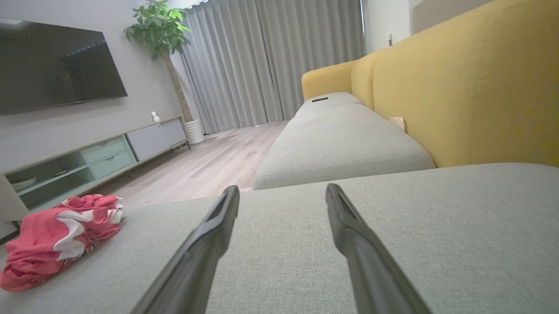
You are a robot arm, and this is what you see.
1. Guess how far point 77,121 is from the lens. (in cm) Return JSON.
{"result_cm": 209.7}
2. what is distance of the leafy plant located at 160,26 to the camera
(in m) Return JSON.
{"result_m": 2.770}
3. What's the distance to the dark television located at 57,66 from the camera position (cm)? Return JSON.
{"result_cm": 187.2}
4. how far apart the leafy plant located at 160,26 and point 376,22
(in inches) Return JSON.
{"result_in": 106.5}
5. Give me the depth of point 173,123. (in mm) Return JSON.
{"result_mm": 2908}
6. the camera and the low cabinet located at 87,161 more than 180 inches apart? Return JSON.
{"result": false}
